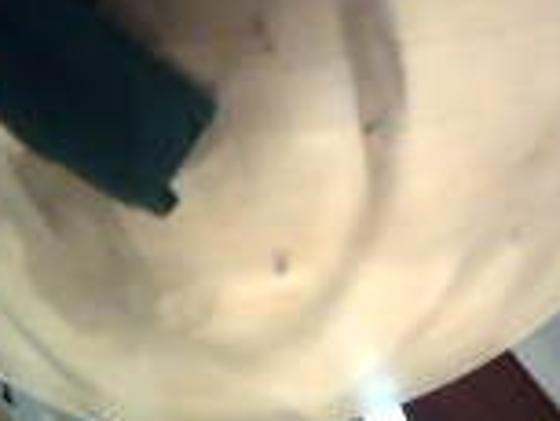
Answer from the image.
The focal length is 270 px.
**Question:** Of the two, pixel (x=503, y=82) and pixel (x=459, y=232), which is closest to the camera?
**Answer:** pixel (x=503, y=82)

**Question:** Tell me the distance between pixel (x=159, y=272) and pixel (x=397, y=38). I need it in m.
**Answer:** 0.119

**Question:** For this image, determine the depth of pixel (x=360, y=228). I need it in m.
**Answer:** 0.103

**Question:** I'd like the distance from the camera to pixel (x=397, y=38). I need it in m.
**Answer:** 0.064

**Question:** Estimate depth: pixel (x=521, y=67). I need it in m.
**Answer:** 0.067

